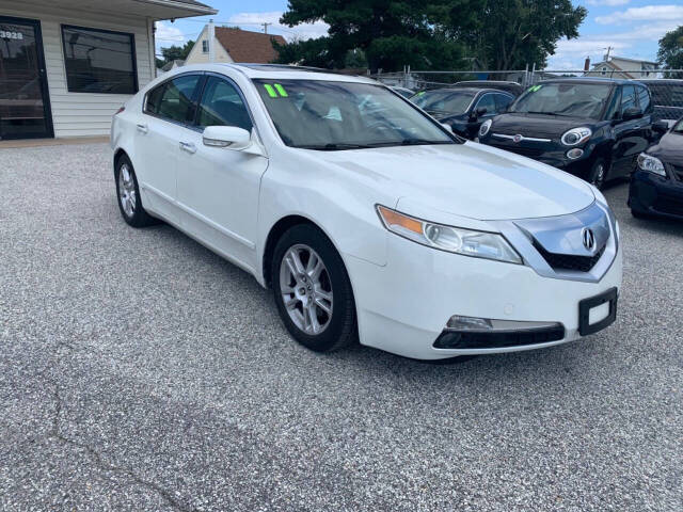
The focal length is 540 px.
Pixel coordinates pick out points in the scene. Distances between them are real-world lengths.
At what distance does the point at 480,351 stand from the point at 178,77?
3.48 m

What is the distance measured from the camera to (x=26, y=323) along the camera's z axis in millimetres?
3367

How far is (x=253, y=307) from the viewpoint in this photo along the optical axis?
3740 millimetres

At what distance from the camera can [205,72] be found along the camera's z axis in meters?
4.18

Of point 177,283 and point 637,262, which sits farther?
point 637,262

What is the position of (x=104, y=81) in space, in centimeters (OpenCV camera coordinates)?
(-555, -408, 1273)

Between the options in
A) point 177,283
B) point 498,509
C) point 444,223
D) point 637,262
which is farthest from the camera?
point 637,262

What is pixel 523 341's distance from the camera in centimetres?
255

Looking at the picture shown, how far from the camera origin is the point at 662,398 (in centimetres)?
282

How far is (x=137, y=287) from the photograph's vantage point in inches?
158

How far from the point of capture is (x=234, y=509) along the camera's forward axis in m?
2.00

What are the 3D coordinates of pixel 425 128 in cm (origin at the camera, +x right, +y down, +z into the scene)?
(63, -96, 409)

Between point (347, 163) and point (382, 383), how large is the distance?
121cm

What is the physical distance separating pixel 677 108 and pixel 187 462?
12.1 metres

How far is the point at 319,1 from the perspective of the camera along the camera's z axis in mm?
29250

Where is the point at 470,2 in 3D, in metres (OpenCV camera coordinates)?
(7.28, -14.36, 30.84)

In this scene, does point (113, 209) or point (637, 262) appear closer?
point (637, 262)

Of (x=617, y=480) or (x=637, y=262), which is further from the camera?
(x=637, y=262)

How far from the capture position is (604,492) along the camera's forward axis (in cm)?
216

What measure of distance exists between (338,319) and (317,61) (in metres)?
30.1

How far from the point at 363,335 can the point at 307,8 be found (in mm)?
30078

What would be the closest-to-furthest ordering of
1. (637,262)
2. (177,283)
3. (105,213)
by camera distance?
(177,283)
(637,262)
(105,213)

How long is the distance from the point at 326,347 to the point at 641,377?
1.76 m
